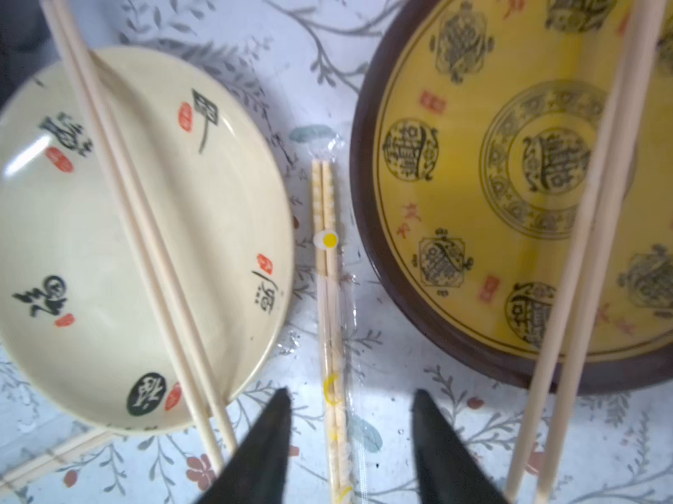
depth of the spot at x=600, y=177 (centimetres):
8.3
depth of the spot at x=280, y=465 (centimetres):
8.7
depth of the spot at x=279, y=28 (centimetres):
12.3
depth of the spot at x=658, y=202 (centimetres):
9.7
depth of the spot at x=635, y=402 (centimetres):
10.7
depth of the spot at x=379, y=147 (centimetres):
10.7
